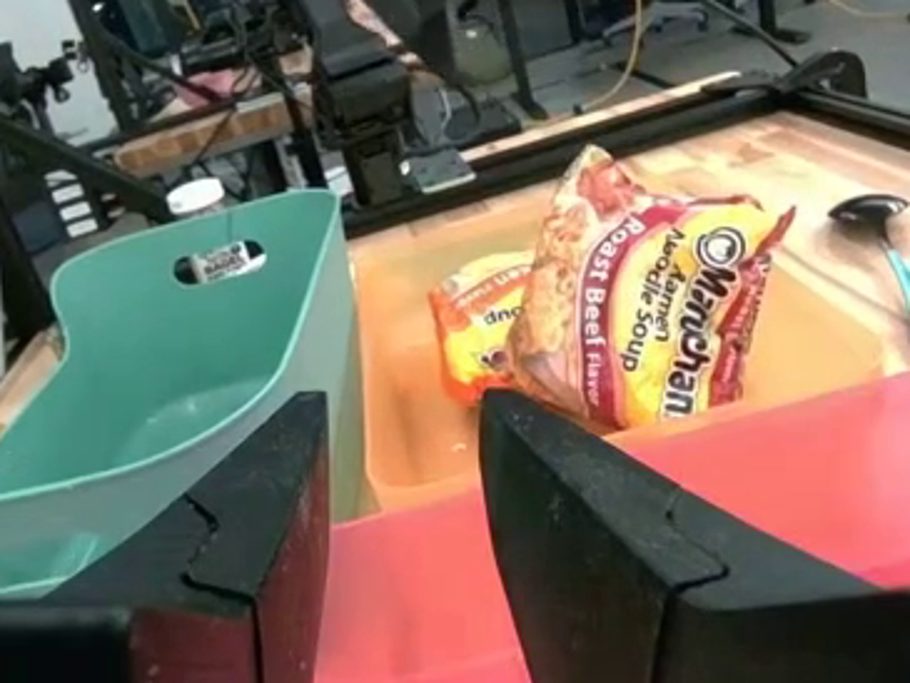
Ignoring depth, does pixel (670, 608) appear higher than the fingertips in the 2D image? No
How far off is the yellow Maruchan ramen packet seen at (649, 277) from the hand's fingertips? Approx. 273 mm
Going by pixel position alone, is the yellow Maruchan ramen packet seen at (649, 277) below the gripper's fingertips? No
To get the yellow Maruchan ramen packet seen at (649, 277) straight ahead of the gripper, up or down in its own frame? Down
